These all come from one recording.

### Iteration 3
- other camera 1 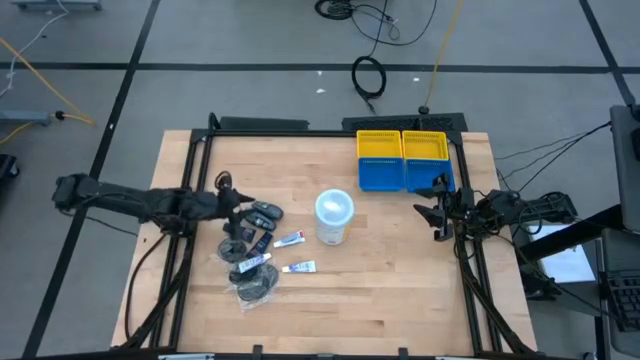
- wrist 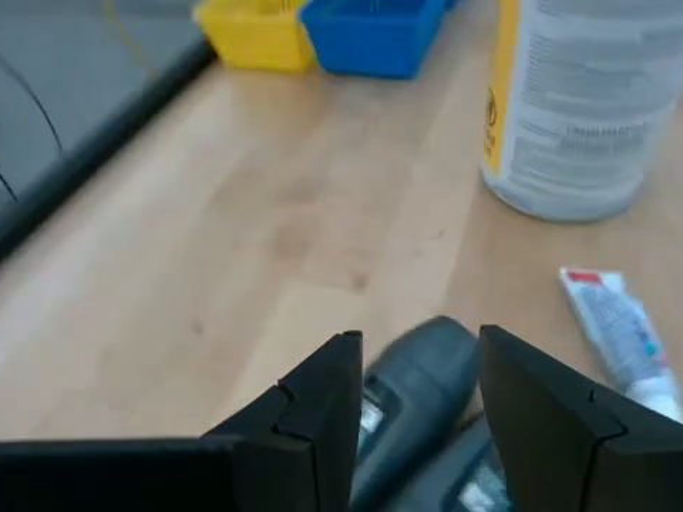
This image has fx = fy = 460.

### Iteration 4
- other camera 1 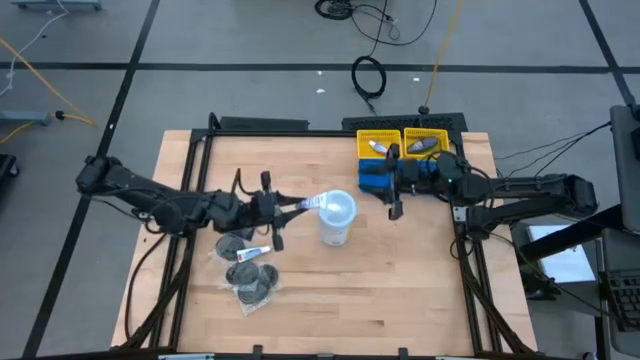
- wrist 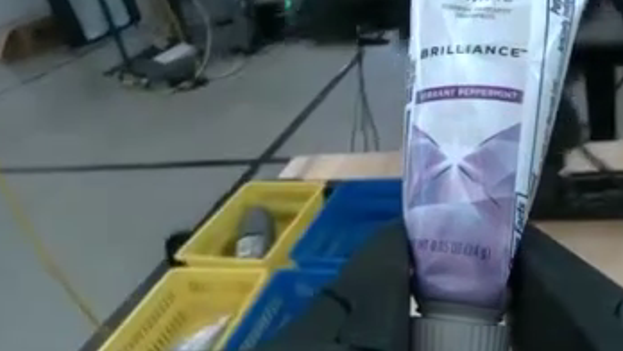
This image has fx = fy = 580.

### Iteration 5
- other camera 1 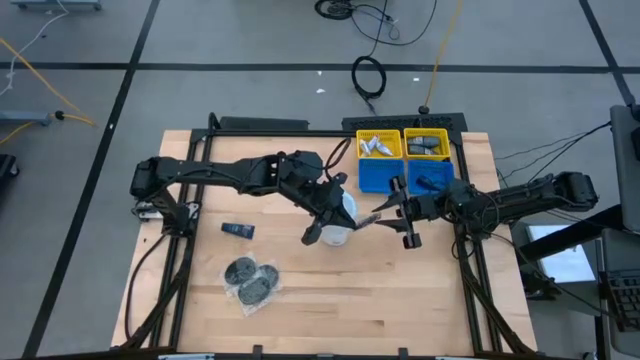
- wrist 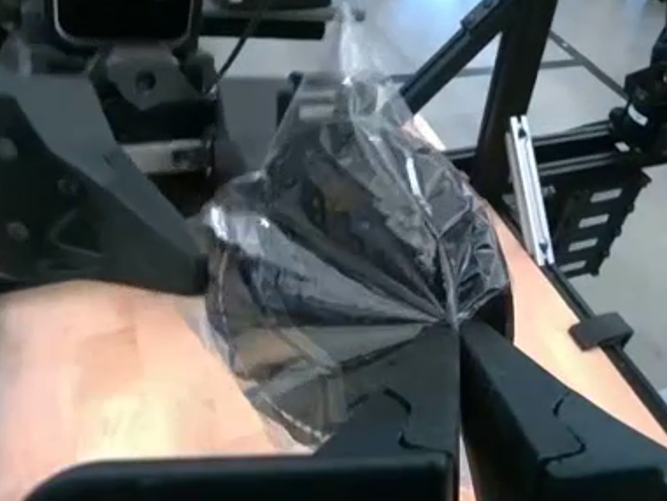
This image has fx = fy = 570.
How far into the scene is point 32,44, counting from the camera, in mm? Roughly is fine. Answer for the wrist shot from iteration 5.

Approximately 188 mm.

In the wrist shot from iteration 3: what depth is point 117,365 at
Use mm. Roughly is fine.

It's roughly 265 mm from the lens.

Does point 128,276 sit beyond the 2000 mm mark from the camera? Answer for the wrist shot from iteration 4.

Yep.

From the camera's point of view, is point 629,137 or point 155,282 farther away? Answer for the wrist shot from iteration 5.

Point 629,137 lies farther out.

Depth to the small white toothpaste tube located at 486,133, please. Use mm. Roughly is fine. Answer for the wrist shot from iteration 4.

It's roughly 89 mm from the lens.

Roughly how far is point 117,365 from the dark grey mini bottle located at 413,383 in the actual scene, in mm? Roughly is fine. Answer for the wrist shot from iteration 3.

Straight line: 173 mm.

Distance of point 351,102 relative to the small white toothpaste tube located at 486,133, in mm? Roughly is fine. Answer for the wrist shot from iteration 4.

Best guess: 3292 mm.

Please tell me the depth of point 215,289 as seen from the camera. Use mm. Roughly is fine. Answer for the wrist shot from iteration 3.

It's about 289 mm away.

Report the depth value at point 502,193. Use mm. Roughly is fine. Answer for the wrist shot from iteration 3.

It's 298 mm away.

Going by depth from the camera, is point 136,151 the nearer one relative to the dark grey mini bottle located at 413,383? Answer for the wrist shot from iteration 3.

Nope.

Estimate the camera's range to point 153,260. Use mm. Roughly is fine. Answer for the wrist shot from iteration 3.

Around 315 mm.

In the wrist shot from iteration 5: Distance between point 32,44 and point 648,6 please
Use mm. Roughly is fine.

Close to 4097 mm.

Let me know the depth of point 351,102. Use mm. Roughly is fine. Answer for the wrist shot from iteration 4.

Somewhere near 3348 mm.

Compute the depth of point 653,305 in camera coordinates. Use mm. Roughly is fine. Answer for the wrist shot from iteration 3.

Somewhere near 230 mm.

